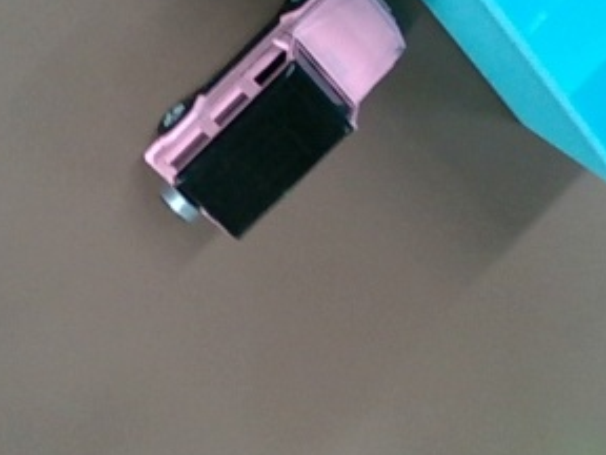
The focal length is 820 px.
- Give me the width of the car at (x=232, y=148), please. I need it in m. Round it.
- It measures about 0.06 m.
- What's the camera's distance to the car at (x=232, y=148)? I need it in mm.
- It's 340 mm away.
